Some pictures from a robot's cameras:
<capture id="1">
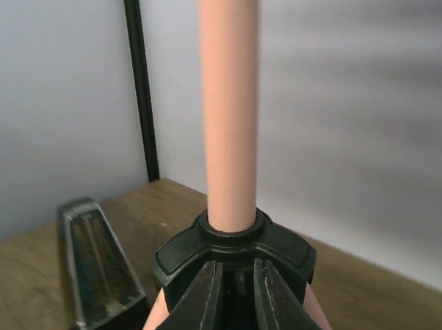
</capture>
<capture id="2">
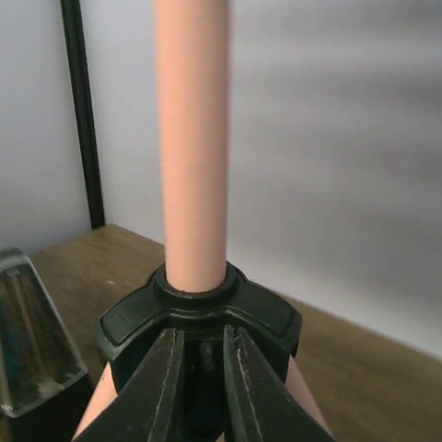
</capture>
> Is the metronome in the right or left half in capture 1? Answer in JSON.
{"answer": "left"}
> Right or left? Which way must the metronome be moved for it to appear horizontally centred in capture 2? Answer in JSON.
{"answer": "right"}
